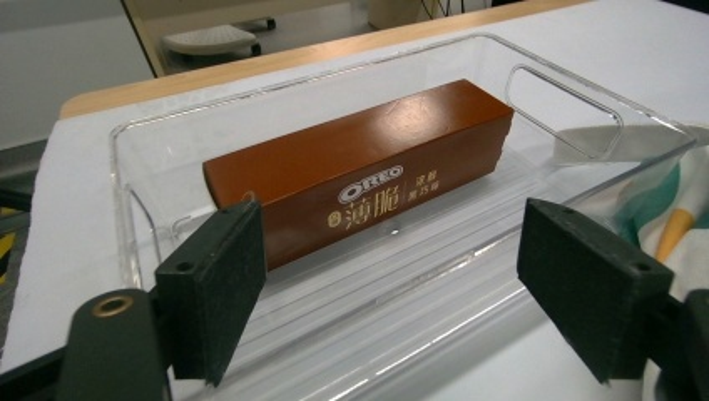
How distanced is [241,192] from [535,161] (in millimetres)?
225

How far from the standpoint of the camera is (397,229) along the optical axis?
23.6 centimetres

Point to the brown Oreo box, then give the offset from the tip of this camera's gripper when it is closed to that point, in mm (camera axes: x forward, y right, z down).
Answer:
(360,176), offset (82, -7, -21)

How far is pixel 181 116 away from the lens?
206 millimetres

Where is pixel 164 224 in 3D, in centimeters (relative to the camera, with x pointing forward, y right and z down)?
(24.3, -12.8, 1.6)

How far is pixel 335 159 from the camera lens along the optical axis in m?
0.196

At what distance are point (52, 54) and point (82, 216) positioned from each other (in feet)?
3.601

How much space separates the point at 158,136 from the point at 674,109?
1.404 ft

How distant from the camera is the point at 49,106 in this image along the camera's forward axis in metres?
1.081

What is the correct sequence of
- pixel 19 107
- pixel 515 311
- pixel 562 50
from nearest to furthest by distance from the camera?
1. pixel 515 311
2. pixel 562 50
3. pixel 19 107

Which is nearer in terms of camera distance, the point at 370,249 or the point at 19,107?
the point at 370,249

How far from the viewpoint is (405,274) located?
0.699 ft

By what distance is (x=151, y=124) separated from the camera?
194mm

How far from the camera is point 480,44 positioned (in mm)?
268

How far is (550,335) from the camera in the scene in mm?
186

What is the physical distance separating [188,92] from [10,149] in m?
1.136

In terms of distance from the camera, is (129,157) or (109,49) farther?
(109,49)

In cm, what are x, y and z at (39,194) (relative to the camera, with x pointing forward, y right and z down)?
(26.7, -23.4, -0.5)
